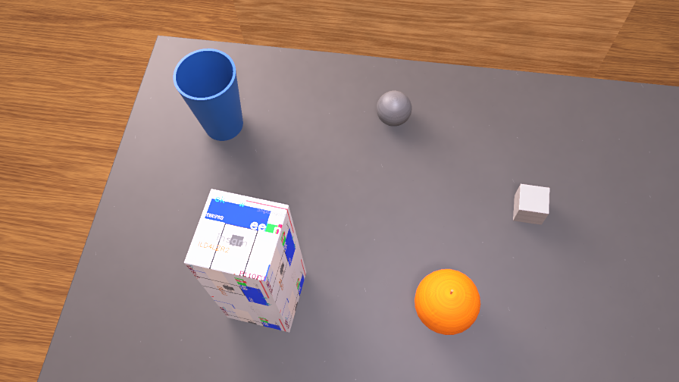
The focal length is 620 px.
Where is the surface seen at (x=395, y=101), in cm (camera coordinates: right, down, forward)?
(7.2, -11.5, 79.1)

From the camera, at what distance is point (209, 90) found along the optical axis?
0.812m

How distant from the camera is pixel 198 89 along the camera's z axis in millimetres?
797

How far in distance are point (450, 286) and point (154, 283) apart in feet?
1.151

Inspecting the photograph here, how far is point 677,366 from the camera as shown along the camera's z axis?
682 millimetres

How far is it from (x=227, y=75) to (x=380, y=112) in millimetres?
199

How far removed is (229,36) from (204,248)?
1625mm

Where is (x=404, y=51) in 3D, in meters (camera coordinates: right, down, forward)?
(0.142, -0.304, 1.354)

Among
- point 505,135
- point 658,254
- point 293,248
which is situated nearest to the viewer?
point 293,248

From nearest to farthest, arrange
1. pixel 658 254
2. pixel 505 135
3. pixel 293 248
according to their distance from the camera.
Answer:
pixel 293 248, pixel 658 254, pixel 505 135

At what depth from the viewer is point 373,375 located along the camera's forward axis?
0.690 m

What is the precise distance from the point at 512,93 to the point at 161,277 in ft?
1.700

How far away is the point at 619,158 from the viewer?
796mm

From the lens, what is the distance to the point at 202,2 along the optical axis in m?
2.124

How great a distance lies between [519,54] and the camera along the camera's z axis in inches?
51.34

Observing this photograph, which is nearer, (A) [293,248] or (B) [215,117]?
(A) [293,248]

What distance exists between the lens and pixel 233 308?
669 mm

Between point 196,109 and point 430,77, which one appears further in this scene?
point 430,77

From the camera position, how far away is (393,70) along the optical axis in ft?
2.849

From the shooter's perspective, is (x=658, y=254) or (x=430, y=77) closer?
(x=658, y=254)

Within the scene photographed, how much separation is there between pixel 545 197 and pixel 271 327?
0.357 meters

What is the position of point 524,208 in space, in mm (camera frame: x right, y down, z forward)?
(218, 20, 733)

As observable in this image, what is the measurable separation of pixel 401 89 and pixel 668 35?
5.043ft
